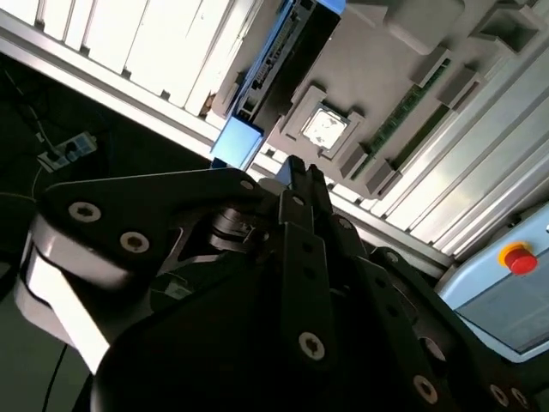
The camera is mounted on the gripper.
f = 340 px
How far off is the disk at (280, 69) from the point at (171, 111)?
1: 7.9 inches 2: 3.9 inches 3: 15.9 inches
1: 7.9 inches
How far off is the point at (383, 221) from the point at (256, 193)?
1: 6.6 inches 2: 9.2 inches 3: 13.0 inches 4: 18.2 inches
3: 13.0 inches
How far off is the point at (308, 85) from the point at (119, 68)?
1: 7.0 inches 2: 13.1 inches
1: 7.0 inches
